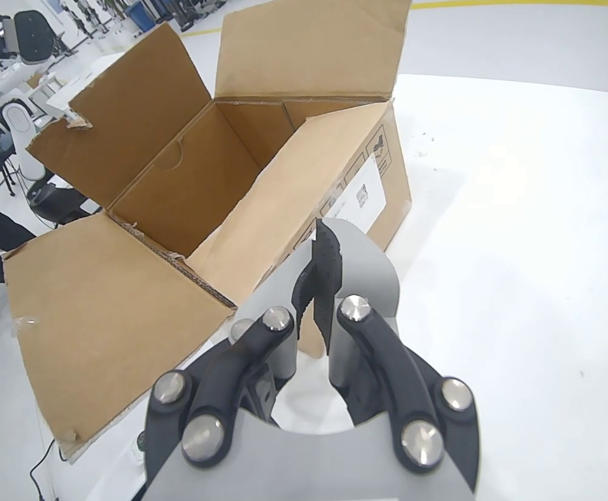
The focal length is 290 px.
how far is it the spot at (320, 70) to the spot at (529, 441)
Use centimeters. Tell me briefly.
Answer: The distance from the spot at (320, 70) to the spot at (529, 441) is 39.0 centimeters.
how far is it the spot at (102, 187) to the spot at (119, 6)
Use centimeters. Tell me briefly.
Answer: The distance from the spot at (102, 187) to the spot at (119, 6) is 741.4 centimeters.
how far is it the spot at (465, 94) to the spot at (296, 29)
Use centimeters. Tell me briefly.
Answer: The distance from the spot at (465, 94) to the spot at (296, 29) is 30.9 centimeters.
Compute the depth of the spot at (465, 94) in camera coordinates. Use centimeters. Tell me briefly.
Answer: The camera is separated from the spot at (465, 94) by 44.6 centimeters.
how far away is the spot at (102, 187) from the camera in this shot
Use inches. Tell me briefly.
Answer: The spot at (102, 187) has a depth from the camera of 14.3 inches.
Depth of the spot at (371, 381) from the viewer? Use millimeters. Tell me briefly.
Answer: Relative to the camera, the spot at (371, 381) sits at a depth of 79 millimeters.
